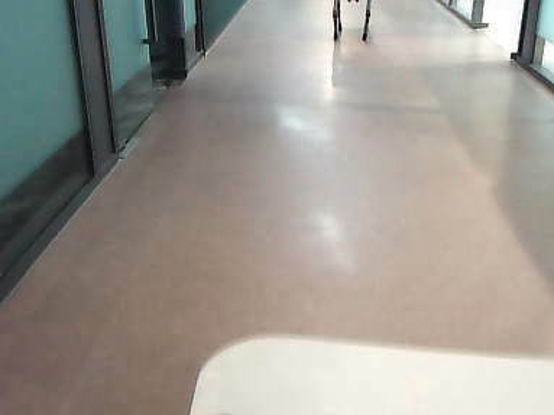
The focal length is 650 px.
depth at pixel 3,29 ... 180 centimeters
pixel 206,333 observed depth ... 169 centimeters
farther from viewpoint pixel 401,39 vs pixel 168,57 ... Pixel 401,39
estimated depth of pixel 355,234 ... 218 centimeters
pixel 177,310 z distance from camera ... 179 centimeters
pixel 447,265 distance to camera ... 199 centimeters
